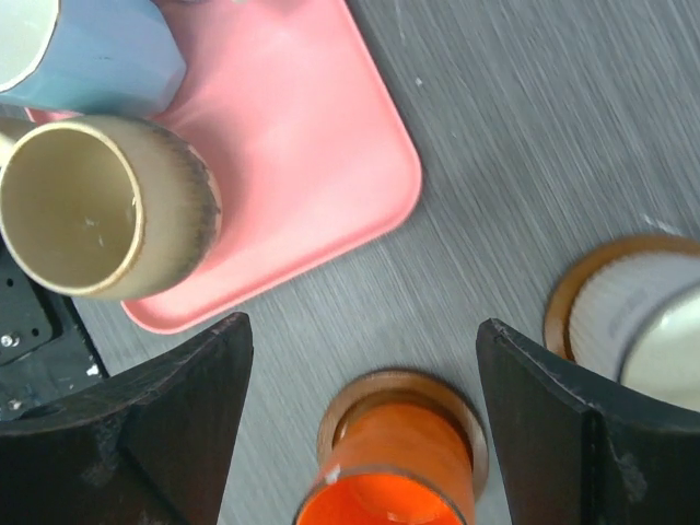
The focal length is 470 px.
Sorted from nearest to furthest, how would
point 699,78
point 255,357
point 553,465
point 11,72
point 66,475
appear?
point 66,475 → point 553,465 → point 11,72 → point 699,78 → point 255,357

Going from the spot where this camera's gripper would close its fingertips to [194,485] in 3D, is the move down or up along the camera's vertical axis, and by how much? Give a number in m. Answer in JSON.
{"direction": "down", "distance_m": 0.028}

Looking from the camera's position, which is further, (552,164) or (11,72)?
(552,164)

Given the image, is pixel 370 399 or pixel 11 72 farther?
pixel 370 399

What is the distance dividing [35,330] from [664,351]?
1.292 ft

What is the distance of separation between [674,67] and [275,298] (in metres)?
0.266

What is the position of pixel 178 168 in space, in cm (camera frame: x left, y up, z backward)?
(8.7, 4.8, -24.7)

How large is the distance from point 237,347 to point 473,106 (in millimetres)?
204

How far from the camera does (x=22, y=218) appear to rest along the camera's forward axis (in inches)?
9.87

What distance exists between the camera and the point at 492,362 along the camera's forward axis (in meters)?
0.128

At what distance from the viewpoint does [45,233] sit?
257mm

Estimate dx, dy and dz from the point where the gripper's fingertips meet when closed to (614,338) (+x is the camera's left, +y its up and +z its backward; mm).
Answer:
(-101, -10, -32)

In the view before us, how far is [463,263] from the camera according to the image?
0.282m

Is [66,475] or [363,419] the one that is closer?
[66,475]

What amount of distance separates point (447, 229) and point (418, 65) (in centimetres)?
9.7

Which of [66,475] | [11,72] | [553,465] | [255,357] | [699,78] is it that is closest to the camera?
[66,475]

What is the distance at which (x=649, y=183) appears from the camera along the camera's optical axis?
25.2 centimetres

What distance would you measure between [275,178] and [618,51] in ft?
0.685

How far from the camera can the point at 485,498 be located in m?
0.295

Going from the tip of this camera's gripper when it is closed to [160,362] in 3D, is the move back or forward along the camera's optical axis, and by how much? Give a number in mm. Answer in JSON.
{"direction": "back", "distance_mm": 46}

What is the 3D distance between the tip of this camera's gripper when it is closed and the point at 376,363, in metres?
0.160

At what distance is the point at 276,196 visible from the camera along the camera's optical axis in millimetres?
303

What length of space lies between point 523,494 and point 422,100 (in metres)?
0.228

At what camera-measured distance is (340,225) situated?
295 millimetres

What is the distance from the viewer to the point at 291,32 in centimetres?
28.8

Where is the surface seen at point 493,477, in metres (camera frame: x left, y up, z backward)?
(-0.091, -0.136, -0.292)

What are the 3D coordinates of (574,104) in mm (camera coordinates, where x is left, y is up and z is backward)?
(-125, 88, -257)
